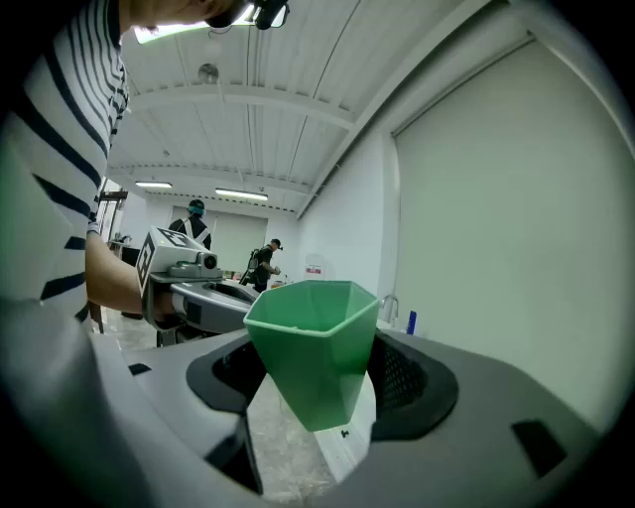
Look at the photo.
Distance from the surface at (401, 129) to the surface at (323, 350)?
180 centimeters

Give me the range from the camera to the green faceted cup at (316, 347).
6 centimeters

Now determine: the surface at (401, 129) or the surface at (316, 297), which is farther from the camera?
the surface at (401, 129)

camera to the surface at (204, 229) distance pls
145 centimeters

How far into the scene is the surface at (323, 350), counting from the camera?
6 centimeters

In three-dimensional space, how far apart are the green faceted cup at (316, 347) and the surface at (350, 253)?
147 centimeters

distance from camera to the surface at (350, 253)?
149 centimeters

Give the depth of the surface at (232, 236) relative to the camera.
407 centimeters

